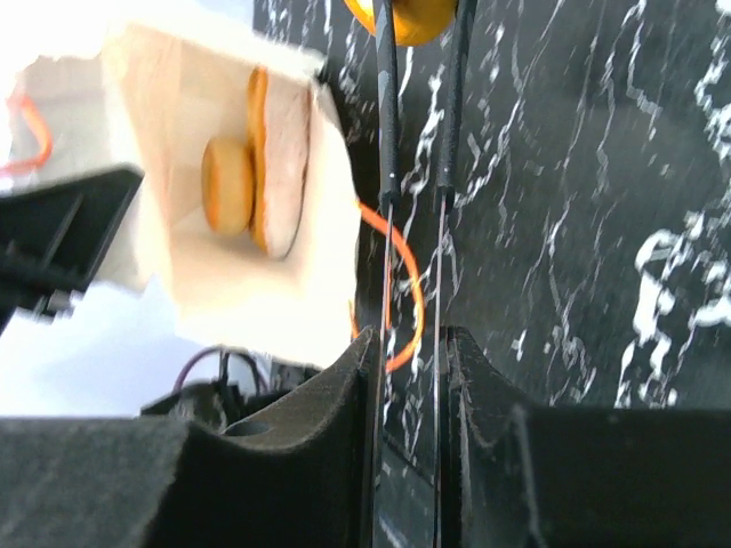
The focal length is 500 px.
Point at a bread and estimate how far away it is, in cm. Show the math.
Position in the image: (226, 164)
Edges: (228, 138), (228, 234)
Span in pixels = 234 - 138 = 96 px
True span: about 8.0 cm
Depth = focal length * true span / span in pixels = 500 * 8.0 / 96 = 41.7 cm
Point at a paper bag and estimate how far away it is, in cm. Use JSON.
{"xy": [135, 85], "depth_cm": 31.2}
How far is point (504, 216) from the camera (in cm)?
29.8
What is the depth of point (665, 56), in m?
0.219
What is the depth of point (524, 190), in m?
0.284
